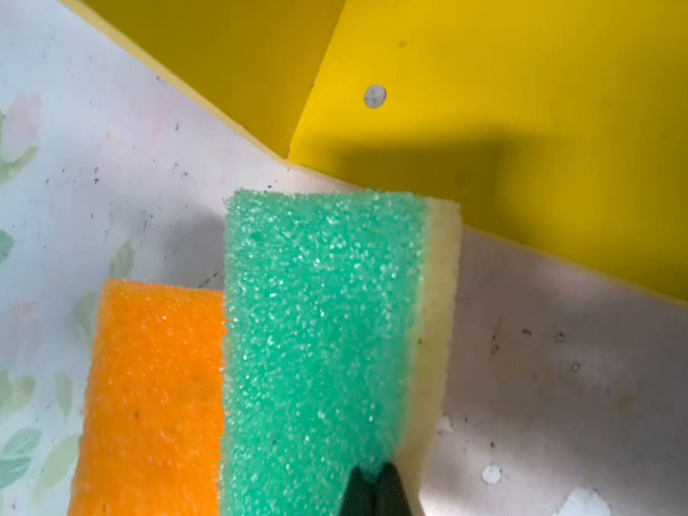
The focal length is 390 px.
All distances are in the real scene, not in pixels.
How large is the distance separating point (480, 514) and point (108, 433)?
0.470ft

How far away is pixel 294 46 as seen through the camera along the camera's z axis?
16.2 centimetres

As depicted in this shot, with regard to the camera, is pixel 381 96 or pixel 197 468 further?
pixel 381 96

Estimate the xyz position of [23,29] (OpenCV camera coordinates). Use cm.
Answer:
(-22.5, -15.1, 29.5)

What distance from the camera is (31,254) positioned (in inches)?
10.08

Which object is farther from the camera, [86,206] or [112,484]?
[86,206]

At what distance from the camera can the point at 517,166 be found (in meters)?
0.141

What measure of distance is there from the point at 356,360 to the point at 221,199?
0.474 feet

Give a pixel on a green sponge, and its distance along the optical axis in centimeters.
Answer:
(316, 349), 9.2 centimeters

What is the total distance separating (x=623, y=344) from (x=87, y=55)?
12.98 inches

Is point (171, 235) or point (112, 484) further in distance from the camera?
point (171, 235)

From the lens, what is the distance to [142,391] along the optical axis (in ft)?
0.511

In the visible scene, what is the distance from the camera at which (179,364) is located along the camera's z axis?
0.510ft

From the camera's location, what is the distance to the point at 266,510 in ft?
0.312

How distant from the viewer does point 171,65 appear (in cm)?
12.2

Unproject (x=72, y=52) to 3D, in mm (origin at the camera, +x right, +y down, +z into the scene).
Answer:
(-177, -126, 271)

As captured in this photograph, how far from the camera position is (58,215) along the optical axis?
252 millimetres

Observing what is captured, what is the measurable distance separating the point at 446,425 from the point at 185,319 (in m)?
0.109
